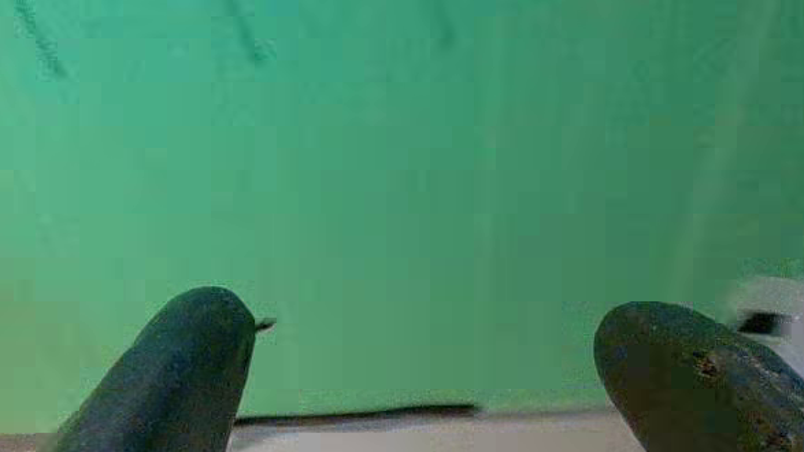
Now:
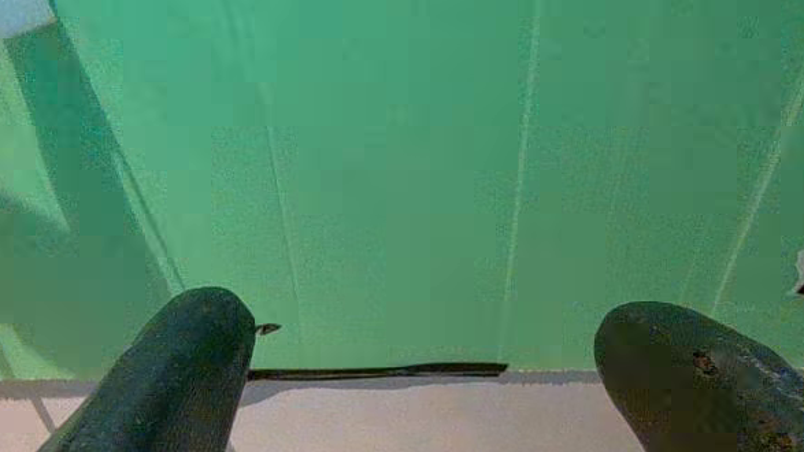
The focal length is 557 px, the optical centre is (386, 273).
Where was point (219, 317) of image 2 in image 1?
on the gripper
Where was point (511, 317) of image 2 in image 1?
[478, 363]
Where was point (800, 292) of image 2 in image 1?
hidden
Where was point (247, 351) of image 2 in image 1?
on the gripper
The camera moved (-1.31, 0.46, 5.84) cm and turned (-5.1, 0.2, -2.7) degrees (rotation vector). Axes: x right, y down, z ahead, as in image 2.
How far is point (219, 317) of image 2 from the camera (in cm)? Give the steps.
In image 1: it moves with the camera, so can't triangulate
Depth by eye ≈ 8.8 cm
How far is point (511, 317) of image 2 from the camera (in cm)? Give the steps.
In image 1: (478, 363)
Lens distortion: small
With the camera's turn undone = (478, 363) rotated by (5.1, -0.2, 2.7) degrees = (472, 317)
Disparity in x = 472 - 511 = -39 px
Pixels from centre = 472 - 386 = 86 px
Depth = (focal length · move right - pixels from centre · move ahead) / disparity = (557 · (-1.31) - 86 · 5.84) / (-39) = (-729.67 - 502.24) / (-39) = -1231.91 / (-39) = 31.6 cm
